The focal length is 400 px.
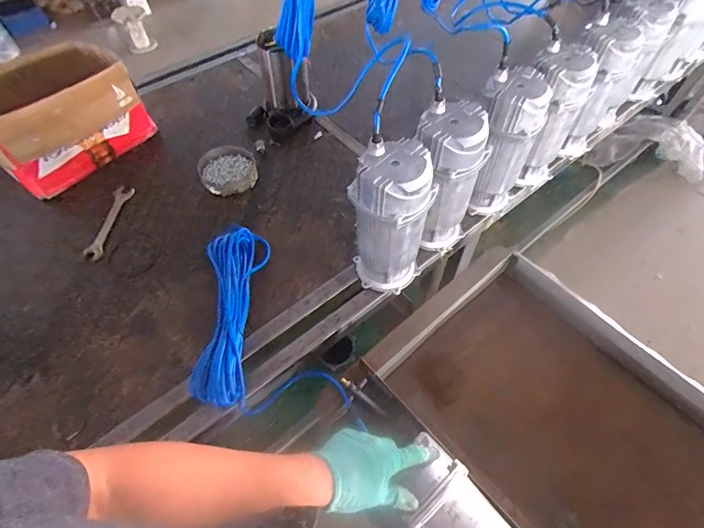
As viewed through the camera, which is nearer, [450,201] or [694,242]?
[450,201]

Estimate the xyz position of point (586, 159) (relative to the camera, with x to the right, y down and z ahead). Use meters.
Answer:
(1.321, -0.592, 2.251)

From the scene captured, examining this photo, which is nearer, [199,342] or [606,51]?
[199,342]

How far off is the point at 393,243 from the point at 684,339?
1.703m

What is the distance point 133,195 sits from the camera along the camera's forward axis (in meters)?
1.015

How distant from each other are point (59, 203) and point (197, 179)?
364 mm

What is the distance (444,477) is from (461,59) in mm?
1410

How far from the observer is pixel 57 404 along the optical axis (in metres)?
0.745

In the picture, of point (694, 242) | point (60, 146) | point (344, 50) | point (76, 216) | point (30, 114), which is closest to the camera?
point (30, 114)

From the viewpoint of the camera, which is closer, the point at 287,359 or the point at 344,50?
the point at 287,359

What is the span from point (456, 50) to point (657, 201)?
61.15 inches

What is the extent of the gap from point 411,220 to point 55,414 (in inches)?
28.90

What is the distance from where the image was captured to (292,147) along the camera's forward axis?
3.671ft

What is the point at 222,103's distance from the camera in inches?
47.56

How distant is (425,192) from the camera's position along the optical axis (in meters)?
0.630

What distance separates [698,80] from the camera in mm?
2043

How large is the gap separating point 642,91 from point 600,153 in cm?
116.7

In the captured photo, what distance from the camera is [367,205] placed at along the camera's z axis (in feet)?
2.111

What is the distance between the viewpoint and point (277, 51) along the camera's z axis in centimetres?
104.4

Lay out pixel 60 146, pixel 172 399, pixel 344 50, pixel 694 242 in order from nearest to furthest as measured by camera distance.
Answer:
pixel 172 399, pixel 60 146, pixel 344 50, pixel 694 242

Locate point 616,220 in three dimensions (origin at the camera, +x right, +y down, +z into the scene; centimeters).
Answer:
(142.5, -23.4, 214.8)

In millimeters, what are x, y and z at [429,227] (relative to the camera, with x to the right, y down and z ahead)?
(168, -78, 863)

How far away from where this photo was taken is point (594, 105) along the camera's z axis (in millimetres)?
932
